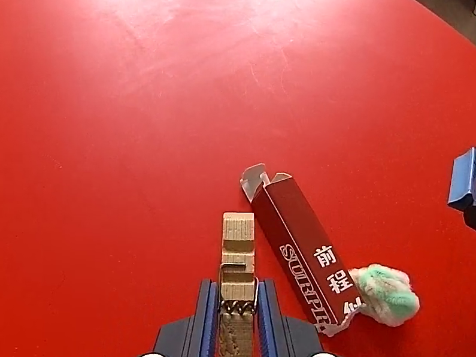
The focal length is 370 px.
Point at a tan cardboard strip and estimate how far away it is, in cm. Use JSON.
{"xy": [237, 264], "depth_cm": 12.6}
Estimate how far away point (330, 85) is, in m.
0.25
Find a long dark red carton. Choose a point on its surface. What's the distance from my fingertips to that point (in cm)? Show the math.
Where the fingertips would meet: pixel (236, 298), depth ≈ 13.1 cm
Long dark red carton: pixel (296, 252), depth ≈ 17.0 cm
Ahead = object depth − fingertip depth = 17.0 − 13.1 = 3.9 cm
Right of the fingertips ≈ 2.8 cm
Down from the fingertips ≈ -1.1 cm
Straight-line distance = √(ahead² + right² + down²) = √(3.9² + 2.8² + (-1.1)²) = 4.9 cm
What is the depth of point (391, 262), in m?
0.18
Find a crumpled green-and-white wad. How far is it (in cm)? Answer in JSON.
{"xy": [385, 294], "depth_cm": 15.5}
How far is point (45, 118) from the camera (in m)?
0.22
